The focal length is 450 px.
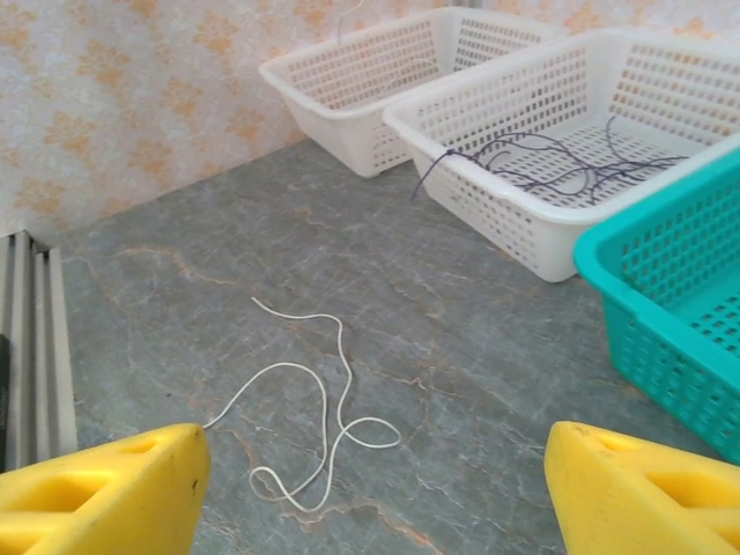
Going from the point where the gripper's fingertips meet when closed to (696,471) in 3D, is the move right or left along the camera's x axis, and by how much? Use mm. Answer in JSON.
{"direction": "right", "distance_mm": 50}

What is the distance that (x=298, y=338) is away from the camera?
389mm

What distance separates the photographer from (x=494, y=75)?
503 mm

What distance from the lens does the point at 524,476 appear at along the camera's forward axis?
0.919 ft

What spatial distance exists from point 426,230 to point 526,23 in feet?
1.194

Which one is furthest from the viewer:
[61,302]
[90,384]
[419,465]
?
[61,302]

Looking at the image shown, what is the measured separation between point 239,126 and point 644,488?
27.19 inches

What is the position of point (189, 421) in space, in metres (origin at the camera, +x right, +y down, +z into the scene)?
(-0.141, 0.112, 0.341)

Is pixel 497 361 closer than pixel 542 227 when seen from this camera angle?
No

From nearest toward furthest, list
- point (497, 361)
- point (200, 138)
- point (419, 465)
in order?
point (419, 465)
point (497, 361)
point (200, 138)

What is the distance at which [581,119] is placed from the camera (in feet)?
1.900

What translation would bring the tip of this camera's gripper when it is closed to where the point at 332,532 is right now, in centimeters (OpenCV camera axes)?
(-2.6, 12.1, 17.8)

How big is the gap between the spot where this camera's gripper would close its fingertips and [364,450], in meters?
0.230

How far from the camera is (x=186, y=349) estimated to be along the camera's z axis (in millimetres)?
396

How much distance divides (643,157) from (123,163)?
65.3 cm

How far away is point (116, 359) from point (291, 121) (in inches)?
17.61

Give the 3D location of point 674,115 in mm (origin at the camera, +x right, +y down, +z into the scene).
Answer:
(345, -182, 514)

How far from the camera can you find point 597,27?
577 mm

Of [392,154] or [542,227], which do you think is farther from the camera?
[392,154]

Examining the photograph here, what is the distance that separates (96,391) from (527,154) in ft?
1.682

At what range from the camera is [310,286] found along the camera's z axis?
43.4 centimetres

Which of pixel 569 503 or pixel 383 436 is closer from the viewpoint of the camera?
pixel 569 503

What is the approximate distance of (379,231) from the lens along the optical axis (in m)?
0.481

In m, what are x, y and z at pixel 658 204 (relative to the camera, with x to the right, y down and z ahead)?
(0.185, -0.045, 0.293)

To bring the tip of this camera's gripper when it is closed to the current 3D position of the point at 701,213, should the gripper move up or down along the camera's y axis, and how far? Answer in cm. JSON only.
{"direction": "up", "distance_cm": 7.8}

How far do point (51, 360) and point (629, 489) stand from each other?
48.4 centimetres

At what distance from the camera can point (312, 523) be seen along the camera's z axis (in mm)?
276
